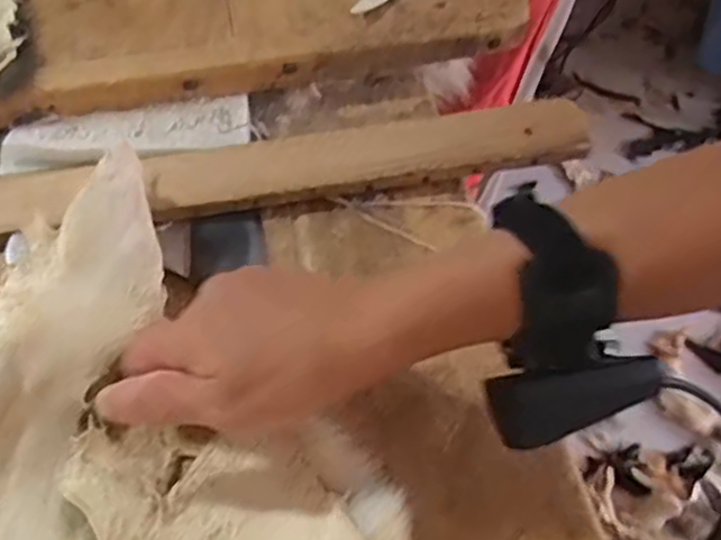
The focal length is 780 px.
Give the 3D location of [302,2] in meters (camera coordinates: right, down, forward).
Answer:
(-0.039, -0.180, 0.510)

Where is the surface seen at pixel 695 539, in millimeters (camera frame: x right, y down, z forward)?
(507, 406, 1243)

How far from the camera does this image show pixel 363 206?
45.4cm

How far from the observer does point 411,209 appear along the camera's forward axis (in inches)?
17.97

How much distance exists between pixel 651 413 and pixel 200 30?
1124 millimetres

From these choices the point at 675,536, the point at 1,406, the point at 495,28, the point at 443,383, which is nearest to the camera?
the point at 1,406

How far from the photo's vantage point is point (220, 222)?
1.461ft

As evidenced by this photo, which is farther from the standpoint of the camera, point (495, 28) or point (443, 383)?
point (495, 28)

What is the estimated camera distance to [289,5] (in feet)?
1.67

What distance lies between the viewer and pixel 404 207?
1.498 feet

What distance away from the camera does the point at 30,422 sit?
13.48 inches

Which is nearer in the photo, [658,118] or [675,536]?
[675,536]

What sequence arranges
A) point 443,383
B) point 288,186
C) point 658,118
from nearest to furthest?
point 443,383
point 288,186
point 658,118

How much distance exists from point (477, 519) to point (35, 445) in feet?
0.64

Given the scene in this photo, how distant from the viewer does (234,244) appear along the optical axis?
17.40 inches

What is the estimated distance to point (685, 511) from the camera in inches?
49.32

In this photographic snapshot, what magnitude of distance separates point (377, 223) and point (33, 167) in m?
0.21

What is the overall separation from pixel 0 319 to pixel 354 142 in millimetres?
219

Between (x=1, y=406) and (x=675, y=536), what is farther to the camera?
(x=675, y=536)

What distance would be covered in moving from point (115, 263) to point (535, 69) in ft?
2.52

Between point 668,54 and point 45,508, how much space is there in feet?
5.96

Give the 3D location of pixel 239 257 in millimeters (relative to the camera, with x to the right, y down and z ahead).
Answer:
(-69, -8, 439)

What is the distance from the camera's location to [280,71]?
481 mm
